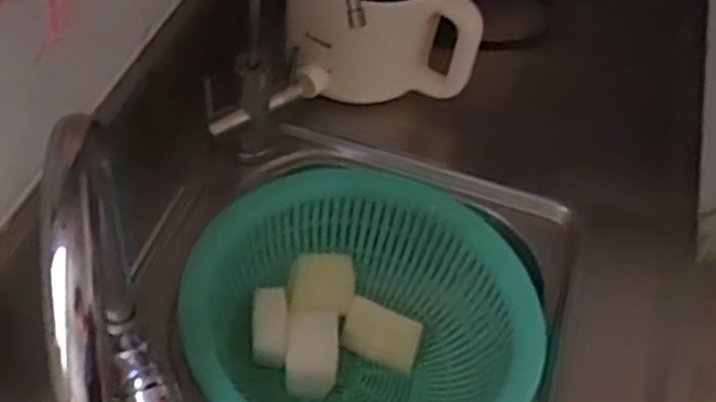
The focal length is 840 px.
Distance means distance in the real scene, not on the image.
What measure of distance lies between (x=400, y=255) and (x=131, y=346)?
33.5cm

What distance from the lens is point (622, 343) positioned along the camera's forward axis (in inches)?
63.05

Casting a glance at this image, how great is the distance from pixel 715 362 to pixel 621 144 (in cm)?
50.5

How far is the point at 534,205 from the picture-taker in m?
0.837

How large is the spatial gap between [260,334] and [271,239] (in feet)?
0.298

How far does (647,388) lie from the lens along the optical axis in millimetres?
1630

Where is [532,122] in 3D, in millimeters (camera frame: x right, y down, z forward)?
(258, -119, 1292)

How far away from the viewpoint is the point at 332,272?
0.839m

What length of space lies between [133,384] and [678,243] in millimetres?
1163

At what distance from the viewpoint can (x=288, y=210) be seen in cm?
80.7

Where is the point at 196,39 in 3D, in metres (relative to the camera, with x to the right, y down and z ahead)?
(-0.165, -0.164, 0.840)

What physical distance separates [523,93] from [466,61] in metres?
0.394

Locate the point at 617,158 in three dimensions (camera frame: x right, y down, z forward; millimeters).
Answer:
(409, -68, 1384)

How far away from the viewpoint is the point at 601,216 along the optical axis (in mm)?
1469

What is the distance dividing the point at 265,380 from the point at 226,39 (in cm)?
34.9

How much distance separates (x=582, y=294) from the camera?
1.561 meters

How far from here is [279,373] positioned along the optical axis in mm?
787

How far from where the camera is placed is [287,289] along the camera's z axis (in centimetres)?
82.0
